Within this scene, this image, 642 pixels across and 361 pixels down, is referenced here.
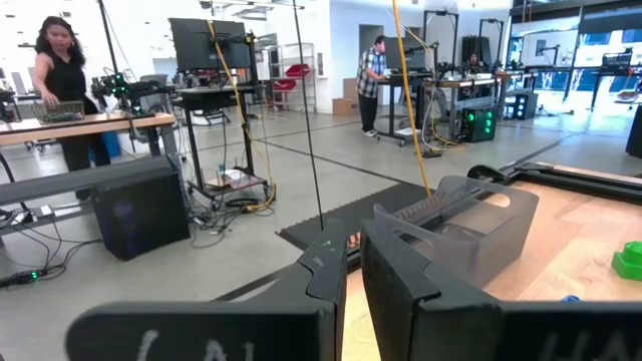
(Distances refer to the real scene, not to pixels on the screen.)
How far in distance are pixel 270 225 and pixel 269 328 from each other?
2.43m

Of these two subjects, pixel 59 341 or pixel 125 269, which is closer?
pixel 59 341

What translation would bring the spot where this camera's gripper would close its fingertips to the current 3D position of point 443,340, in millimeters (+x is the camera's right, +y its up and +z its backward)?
(8, -5, 60)

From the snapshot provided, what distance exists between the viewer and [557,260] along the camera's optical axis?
0.42 meters

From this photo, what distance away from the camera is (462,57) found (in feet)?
14.29

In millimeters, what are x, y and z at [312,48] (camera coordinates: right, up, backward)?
(-194, 2320, -5554)

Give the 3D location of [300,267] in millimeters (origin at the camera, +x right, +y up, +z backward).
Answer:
(-5, -18, -72)

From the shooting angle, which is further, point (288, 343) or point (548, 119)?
point (548, 119)

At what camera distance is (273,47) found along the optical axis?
200.62 inches

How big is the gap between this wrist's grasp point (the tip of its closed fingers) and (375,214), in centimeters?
29.1

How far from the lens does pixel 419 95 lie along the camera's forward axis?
454.2 cm

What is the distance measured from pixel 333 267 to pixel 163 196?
229.7cm

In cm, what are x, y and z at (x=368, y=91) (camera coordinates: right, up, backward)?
(60.0, 123.5, -435.1)

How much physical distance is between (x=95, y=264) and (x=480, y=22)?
5174 mm

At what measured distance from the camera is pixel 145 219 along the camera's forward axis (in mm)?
2073

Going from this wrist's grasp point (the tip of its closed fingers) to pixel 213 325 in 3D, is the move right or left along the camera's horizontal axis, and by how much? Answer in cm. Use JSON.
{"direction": "left", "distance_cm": 2.2}

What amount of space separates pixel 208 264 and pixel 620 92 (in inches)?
225.50

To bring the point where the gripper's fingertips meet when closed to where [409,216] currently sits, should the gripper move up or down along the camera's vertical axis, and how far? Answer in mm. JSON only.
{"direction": "down", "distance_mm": 28}

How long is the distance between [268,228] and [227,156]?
1.40 metres

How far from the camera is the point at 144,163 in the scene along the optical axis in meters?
2.09

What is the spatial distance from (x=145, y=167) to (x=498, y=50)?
16.203ft

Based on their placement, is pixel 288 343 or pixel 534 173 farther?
pixel 534 173

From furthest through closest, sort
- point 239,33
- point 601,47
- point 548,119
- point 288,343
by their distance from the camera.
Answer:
point 548,119 → point 601,47 → point 239,33 → point 288,343

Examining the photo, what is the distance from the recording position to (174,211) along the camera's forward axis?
7.168 ft

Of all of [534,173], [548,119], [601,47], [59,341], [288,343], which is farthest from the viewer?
[548,119]

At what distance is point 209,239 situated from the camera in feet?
7.39

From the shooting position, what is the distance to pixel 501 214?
46.8 centimetres
